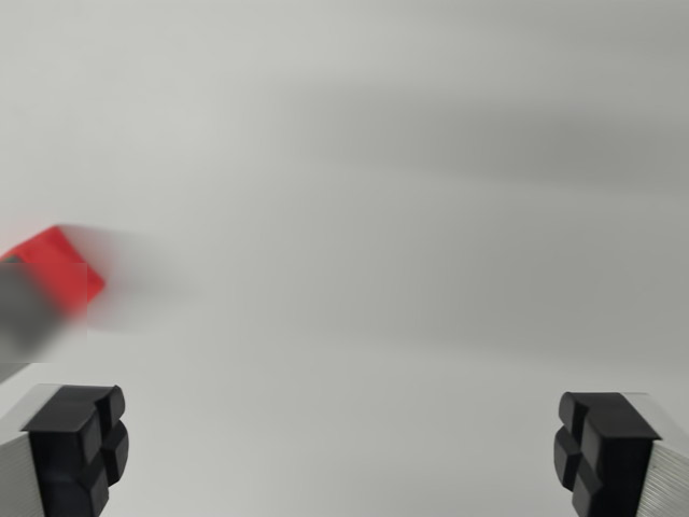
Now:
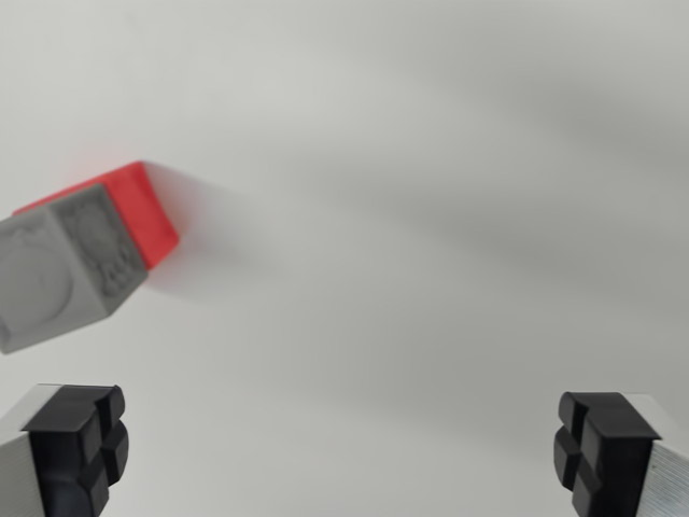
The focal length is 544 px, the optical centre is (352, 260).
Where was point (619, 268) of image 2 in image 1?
[494, 230]
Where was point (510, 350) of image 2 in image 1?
[418, 321]
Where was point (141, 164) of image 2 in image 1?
[57, 228]
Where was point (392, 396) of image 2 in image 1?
[326, 381]
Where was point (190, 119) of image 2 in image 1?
[88, 181]
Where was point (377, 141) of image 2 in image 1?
[251, 166]
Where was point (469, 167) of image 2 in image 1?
[337, 171]
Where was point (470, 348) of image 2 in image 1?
[383, 326]
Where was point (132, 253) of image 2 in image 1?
[53, 307]
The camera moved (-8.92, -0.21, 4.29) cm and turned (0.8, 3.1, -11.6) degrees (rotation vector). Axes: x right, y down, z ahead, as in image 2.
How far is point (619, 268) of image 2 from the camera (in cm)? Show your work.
In image 1: (494, 230)
Lens distortion: small
Without the rotation = (494, 230) rotated by (-0.8, -3.1, 11.6) degrees = (465, 264)
Parallax in x = 465 − 619 = -154 px
Pixels from centre = 465 − 352 = 113 px
Depth = (focal length × move right − pixels from centre × move ahead) / parallax = (544 × (-8.92) − 113 × 4.29) / (-154) = (-4852.48 − 484.77) / (-154) = -5337.25 / (-154) = 34.7 cm
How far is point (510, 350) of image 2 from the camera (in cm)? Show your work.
In image 1: (418, 321)
Lens distortion: small
Without the rotation = (418, 321) rotated by (-0.8, -3.1, 11.6) degrees = (374, 337)
Parallax in x = 374 − 510 = -136 px
Pixels from centre = 374 − 352 = 22 px
Depth = (focal length × move right − pixels from centre × move ahead) / parallax = (544 × (-8.92) − 22 × 4.29) / (-136) = (-4852.48 − 94.38) / (-136) = -4946.86 / (-136) = 36.4 cm
